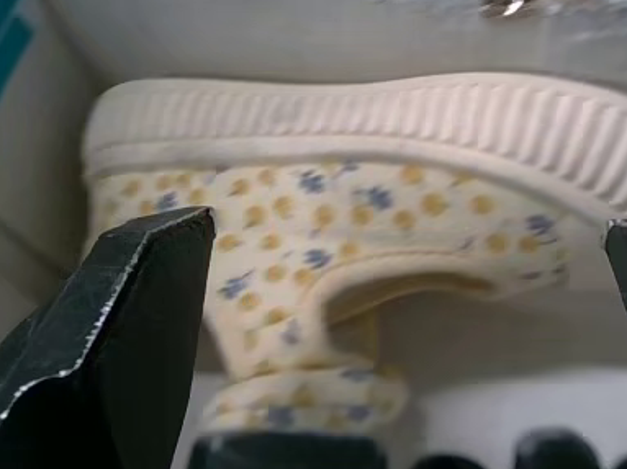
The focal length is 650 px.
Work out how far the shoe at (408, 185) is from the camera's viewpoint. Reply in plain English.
14.6 centimetres.

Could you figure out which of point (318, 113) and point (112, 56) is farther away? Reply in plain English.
Point (112, 56) is the more distant one.

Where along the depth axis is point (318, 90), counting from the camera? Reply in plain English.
I'd say 16.3 centimetres.

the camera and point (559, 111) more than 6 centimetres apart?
yep

